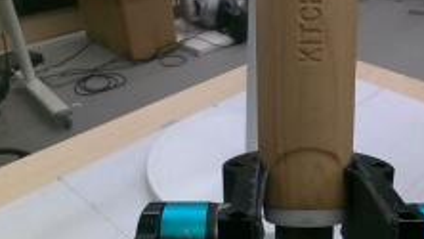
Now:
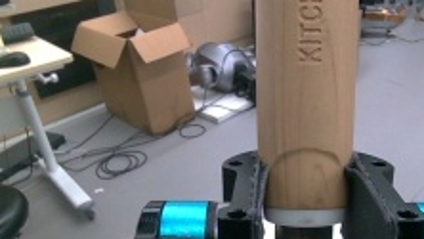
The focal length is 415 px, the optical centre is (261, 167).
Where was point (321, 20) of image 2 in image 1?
moved
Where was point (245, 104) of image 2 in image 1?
[227, 40]
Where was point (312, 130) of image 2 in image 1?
moved
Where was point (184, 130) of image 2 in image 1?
[164, 59]
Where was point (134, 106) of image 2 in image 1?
[115, 30]
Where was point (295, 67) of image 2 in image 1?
moved
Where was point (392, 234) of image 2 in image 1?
on the gripper
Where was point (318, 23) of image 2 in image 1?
moved
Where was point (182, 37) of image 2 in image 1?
out of view
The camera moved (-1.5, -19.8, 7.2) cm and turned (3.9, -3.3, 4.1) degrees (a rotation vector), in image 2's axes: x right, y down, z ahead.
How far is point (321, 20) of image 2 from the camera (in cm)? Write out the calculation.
In image 1: it moved, so can't triangulate
Depth ≈ 9.4 cm
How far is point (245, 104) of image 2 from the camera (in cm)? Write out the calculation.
In image 1: (227, 40)
Lens distortion: small
With the camera's turn undone = (227, 40) rotated by (-3.9, 3.3, -4.1) degrees = (244, 73)
Disparity in y = 73 - 104 = -31 px
Pixels from centre = 73 - 167 = -94 px
Depth = (focal length · move down - pixels from centre · move ahead) / disparity = (415 · (-19.8) - (-94) · 7.2) / (-31) = (-8217 - (-676.8)) / (-31) = -7540.2 / (-31) = 243.2 cm
